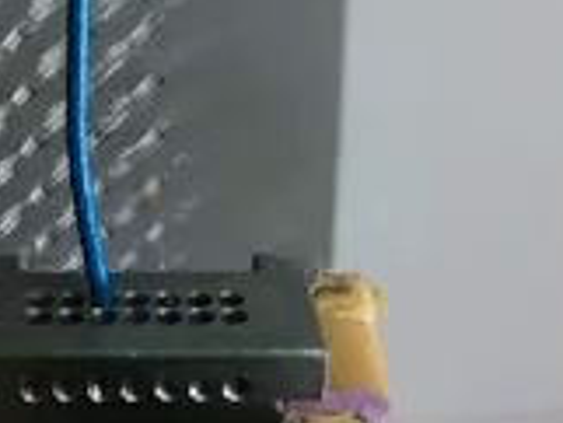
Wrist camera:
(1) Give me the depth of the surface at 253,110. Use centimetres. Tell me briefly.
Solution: It's roughly 34.1 cm from the lens.
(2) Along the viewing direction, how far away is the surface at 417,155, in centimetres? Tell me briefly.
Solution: It's roughly 36.8 cm from the lens.
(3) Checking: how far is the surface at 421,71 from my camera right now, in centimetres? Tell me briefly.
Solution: It's about 34.8 cm away.
